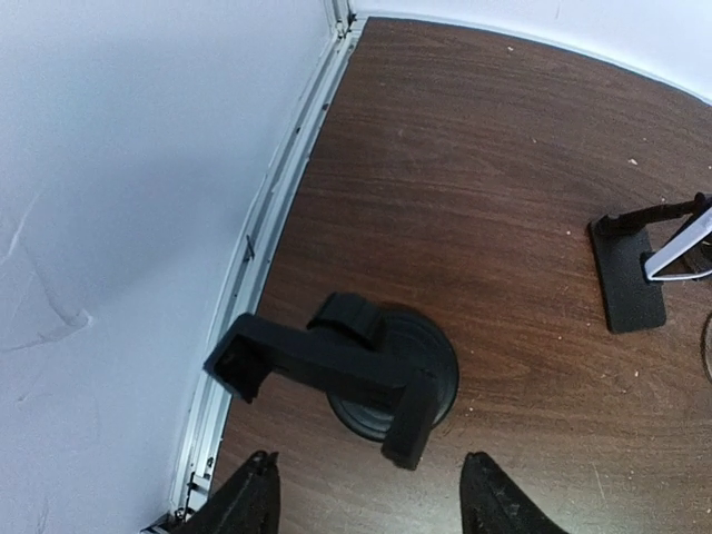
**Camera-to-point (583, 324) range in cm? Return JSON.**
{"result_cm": 30}

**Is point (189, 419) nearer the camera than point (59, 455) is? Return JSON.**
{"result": false}

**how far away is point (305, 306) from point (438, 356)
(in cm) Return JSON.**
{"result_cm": 13}

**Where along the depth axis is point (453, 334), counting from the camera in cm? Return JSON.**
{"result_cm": 31}

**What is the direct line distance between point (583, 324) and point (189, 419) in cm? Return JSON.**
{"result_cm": 38}

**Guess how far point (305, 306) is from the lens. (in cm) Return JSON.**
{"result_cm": 34}

